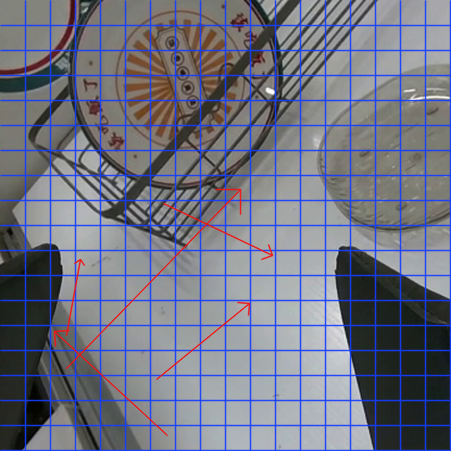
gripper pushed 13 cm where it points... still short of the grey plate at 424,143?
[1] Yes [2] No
1

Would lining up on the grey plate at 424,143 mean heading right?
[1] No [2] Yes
2

